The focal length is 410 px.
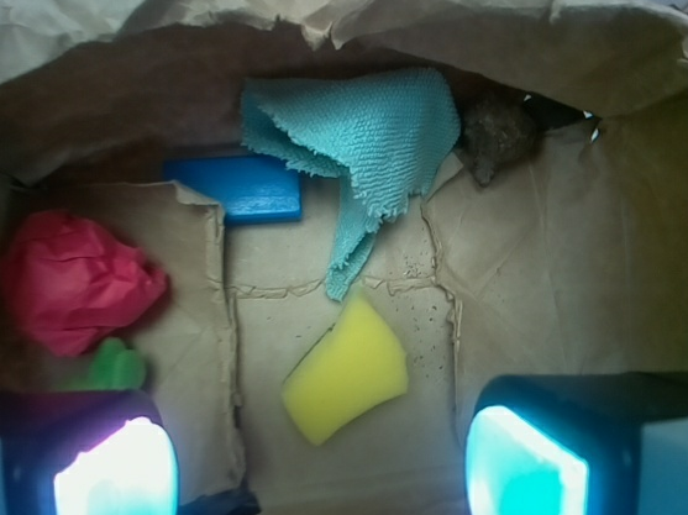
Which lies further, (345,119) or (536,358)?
(536,358)

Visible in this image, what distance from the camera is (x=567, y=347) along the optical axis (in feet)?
0.64

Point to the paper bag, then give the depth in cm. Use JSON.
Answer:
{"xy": [573, 280], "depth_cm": 19.3}

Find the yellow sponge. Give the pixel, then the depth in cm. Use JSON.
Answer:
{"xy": [345, 371], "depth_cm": 16.2}

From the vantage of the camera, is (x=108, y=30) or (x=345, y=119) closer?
(x=108, y=30)

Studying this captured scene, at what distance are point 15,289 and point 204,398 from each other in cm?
8.9

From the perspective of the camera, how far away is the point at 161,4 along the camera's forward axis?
3.46 inches

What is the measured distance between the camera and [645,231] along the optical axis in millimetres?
156

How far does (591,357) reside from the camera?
188 mm

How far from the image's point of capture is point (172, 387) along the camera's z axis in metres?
0.18

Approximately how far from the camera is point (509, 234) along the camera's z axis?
0.20 metres

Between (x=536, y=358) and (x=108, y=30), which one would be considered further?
(x=536, y=358)

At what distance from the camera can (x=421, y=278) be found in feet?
0.65

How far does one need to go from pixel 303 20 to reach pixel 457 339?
0.484ft

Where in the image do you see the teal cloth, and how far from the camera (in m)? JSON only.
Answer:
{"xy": [363, 143], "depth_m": 0.148}

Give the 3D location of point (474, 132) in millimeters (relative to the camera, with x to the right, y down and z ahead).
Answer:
(57, -55, 184)

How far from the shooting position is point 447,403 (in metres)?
0.19

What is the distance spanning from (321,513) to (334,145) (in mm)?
156

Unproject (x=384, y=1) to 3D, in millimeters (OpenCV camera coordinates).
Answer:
(10, -64, 102)

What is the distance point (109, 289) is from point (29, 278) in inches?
1.17
